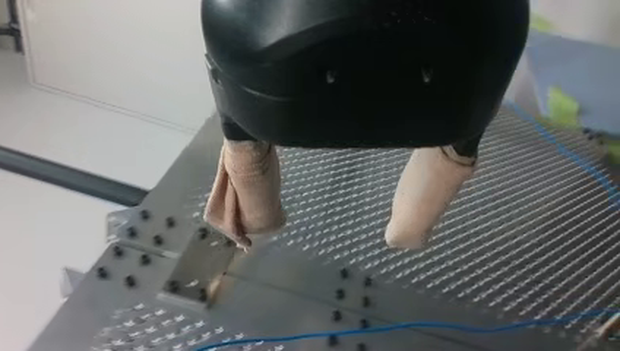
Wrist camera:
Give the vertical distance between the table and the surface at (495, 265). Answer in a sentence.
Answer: Its height is 0.000 m.
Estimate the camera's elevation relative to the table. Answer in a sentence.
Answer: The camera is at 0.387 m.
